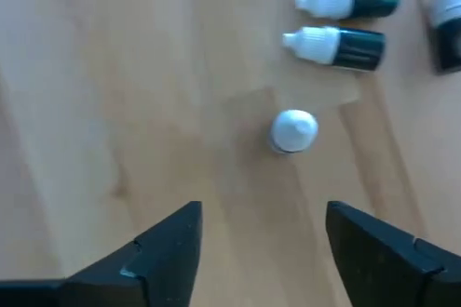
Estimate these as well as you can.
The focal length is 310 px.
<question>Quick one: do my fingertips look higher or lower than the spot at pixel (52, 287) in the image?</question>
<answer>higher</answer>
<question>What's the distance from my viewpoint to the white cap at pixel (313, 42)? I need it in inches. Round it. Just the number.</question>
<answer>6</answer>
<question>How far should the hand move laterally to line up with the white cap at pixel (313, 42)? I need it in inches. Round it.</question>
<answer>1 to the right</answer>
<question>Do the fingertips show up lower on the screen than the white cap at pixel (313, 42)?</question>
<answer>yes</answer>
